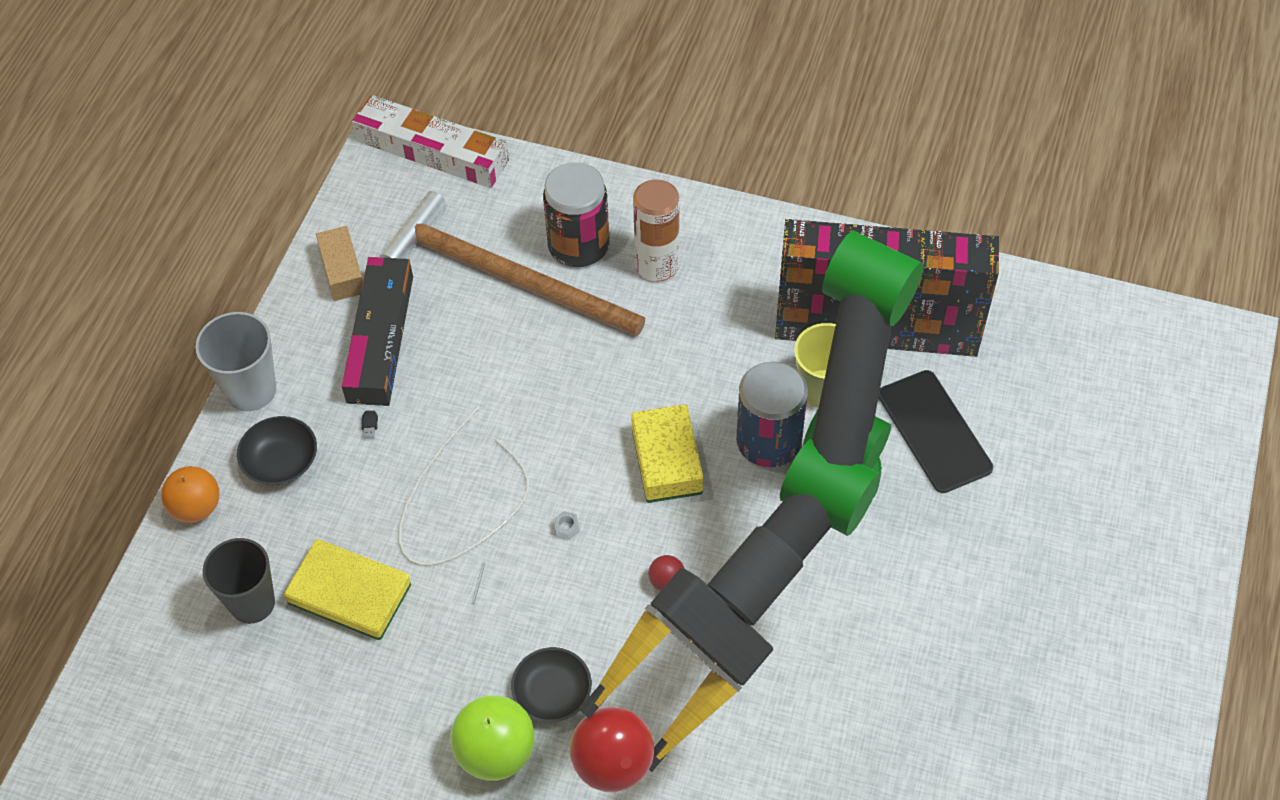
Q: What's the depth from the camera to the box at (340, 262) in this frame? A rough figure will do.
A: approximately 2.1 m
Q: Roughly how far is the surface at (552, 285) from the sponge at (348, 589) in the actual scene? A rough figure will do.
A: approximately 0.4 m
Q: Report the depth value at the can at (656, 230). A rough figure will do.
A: approximately 2.0 m
